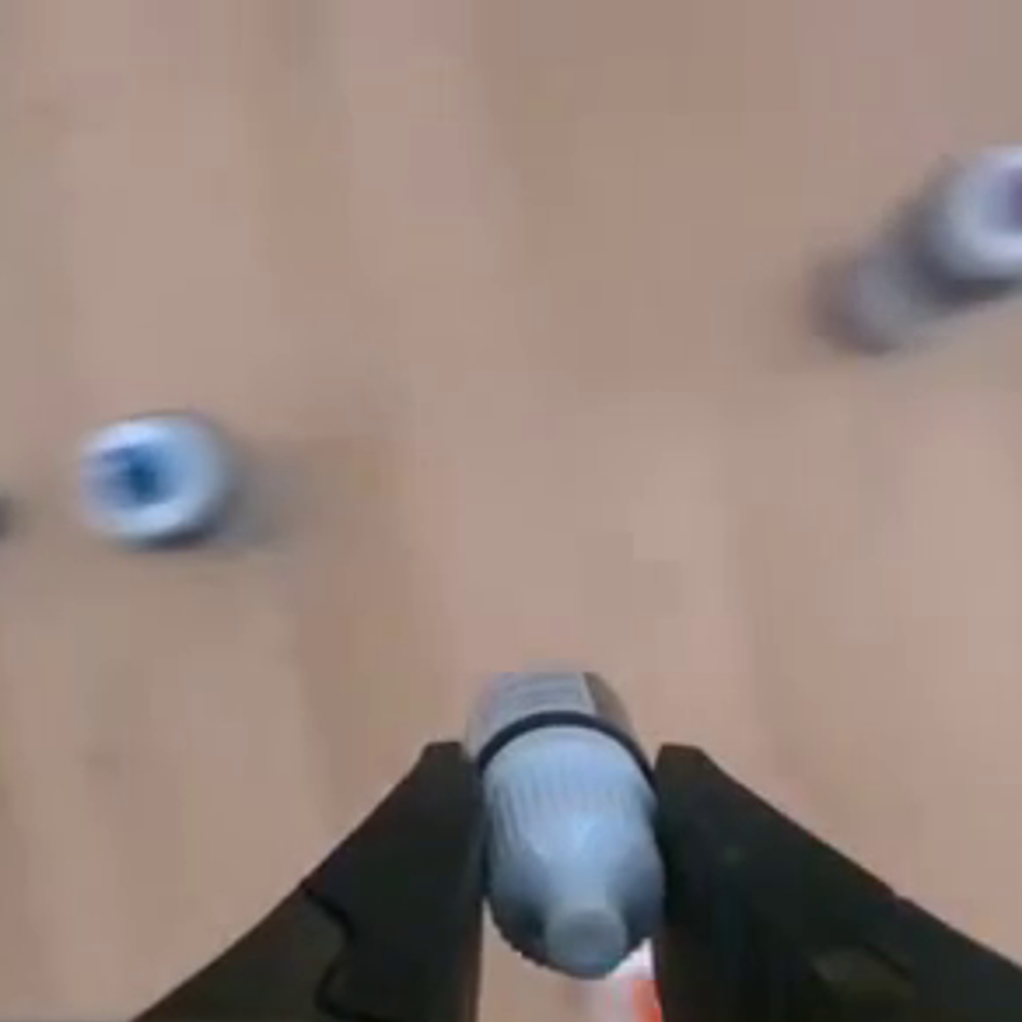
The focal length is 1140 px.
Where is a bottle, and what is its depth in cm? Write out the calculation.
Location: (999, 229)
Edge pixels: (935, 181), (989, 299)
Size in the image = √((989 − 935)² + (299 − 181)²) = 130 px
Actual size ≈ 3.1 cm
Distance from the camera = focal length × actual size ÷ size in the image = 1140 × 3.1 ÷ 130 = 27.2 cm
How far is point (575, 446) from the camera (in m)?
0.35
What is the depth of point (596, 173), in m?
0.35
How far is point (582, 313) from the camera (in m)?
0.35
